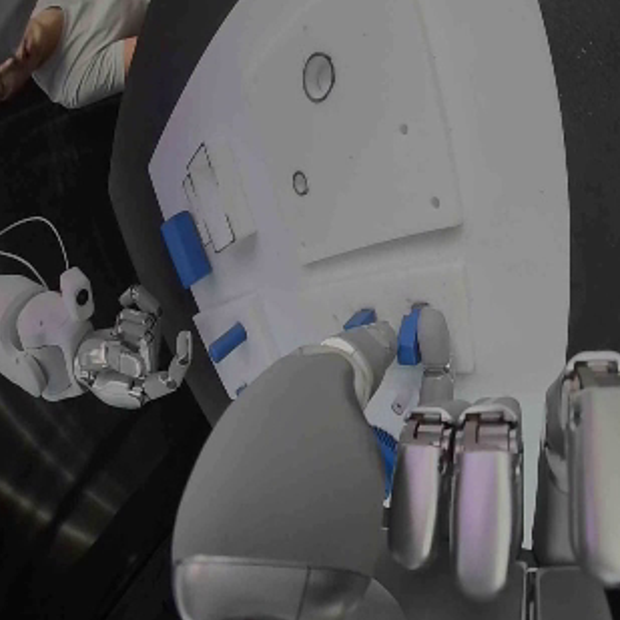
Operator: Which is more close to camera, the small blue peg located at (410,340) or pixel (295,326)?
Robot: small blue peg located at (410,340)
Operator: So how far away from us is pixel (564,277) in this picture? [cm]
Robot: 8.6
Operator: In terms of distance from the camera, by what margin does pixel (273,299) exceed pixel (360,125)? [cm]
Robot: 10.9
